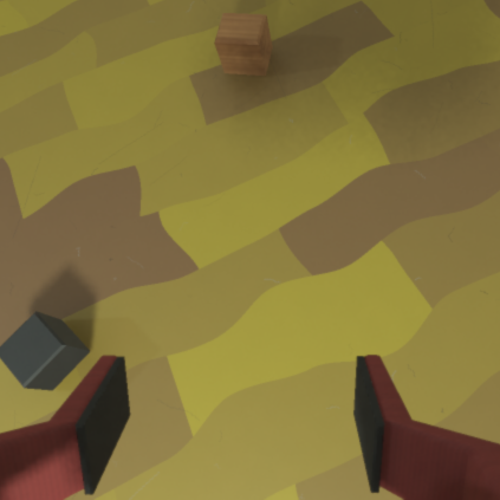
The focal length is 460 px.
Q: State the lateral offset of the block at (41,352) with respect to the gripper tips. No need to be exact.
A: Left by 99 mm.
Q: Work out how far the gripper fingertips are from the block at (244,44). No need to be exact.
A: ~207 mm.
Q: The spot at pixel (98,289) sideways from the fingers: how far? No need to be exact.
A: Left by 88 mm.
